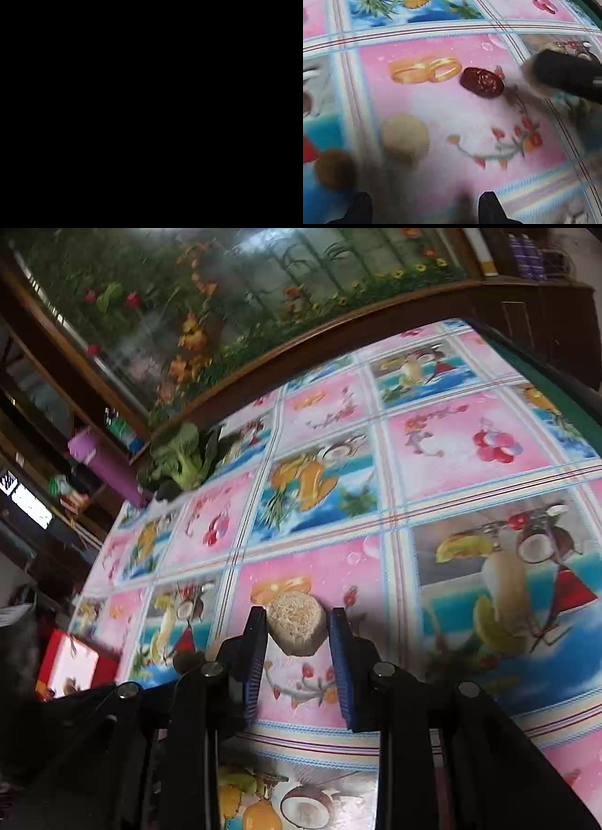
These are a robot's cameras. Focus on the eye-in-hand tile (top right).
Input: Next: overall length of the red date at (481,81). I need it in mm.
Output: It's about 31 millimeters long.
Input: Which one's further back, the red date at (481,81) or the brown round fruit at (335,171)?
Output: It's the red date.
Input: What would you say the width of the red date at (481,81) is (mm)?
Output: The red date at (481,81): about 19 millimeters.
